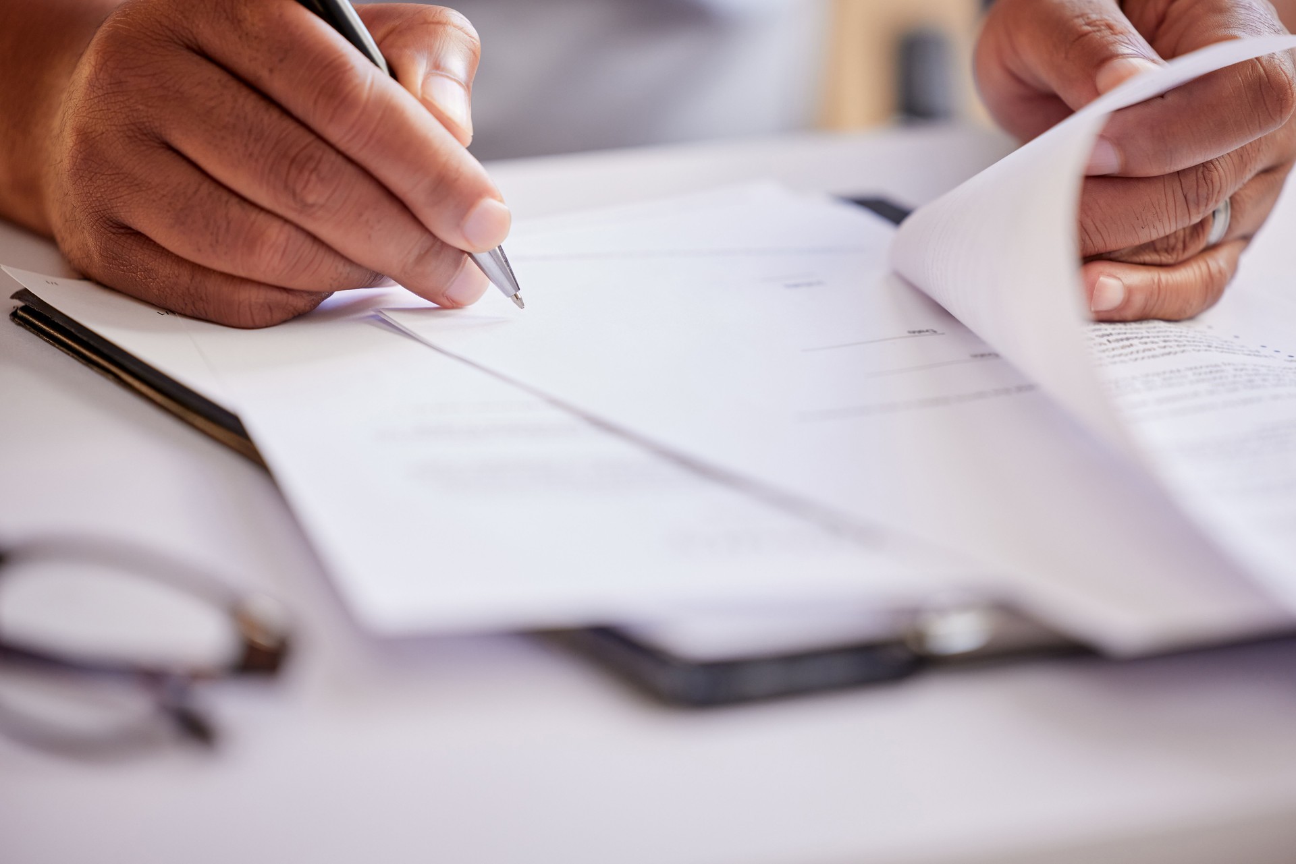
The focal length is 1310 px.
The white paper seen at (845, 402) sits 34.6 cm from the camera.
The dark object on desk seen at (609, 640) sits 27.4 cm from the camera.
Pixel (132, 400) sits 36.8 cm from the camera.
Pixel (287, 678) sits 27.1 cm from the camera.
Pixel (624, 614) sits 26.7 cm from the camera.
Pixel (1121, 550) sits 28.5 cm from the camera.
